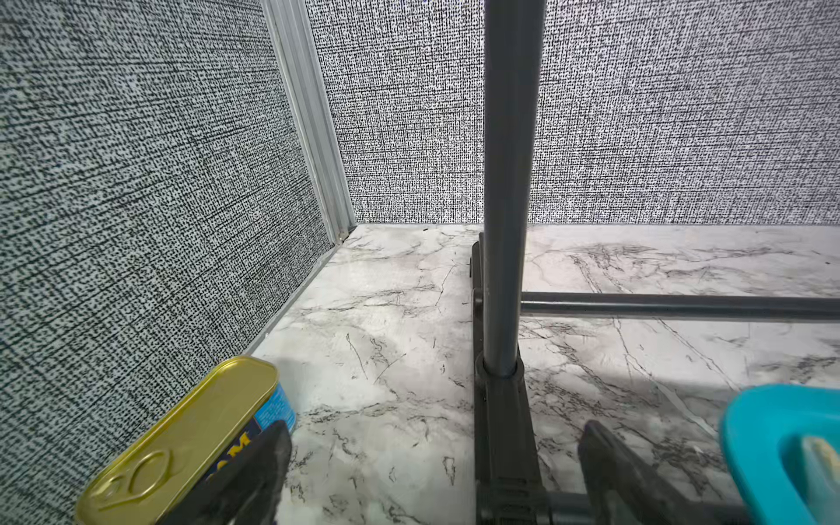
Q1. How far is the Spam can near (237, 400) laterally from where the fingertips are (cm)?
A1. Left 11.6 cm.

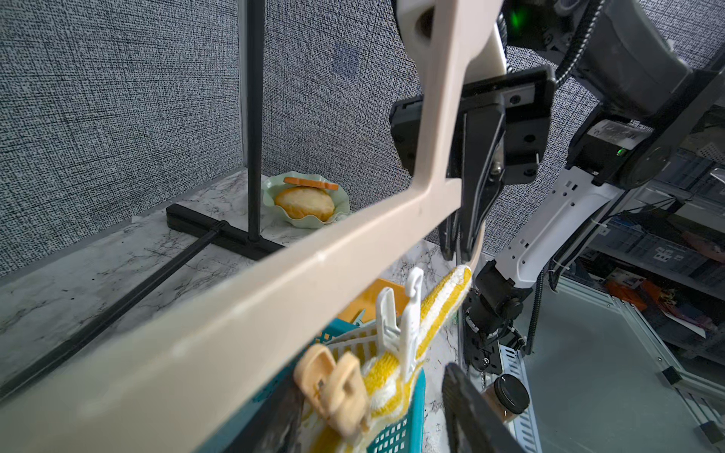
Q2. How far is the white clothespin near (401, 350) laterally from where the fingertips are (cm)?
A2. Right 1.2 cm.

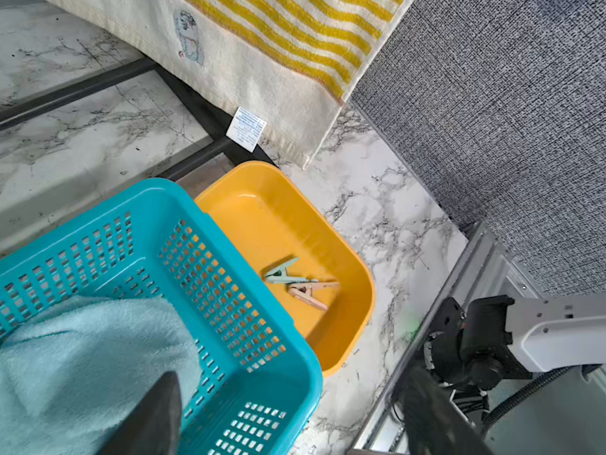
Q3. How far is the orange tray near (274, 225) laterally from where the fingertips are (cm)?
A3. Left 1.9 cm.

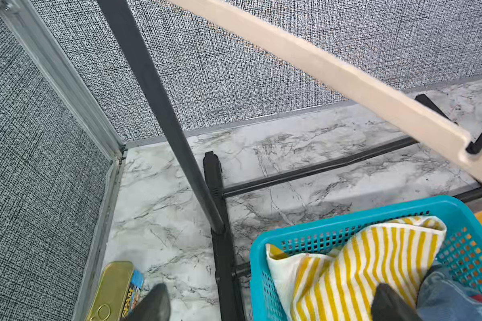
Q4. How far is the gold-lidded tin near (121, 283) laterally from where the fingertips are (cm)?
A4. Left 23.1 cm.

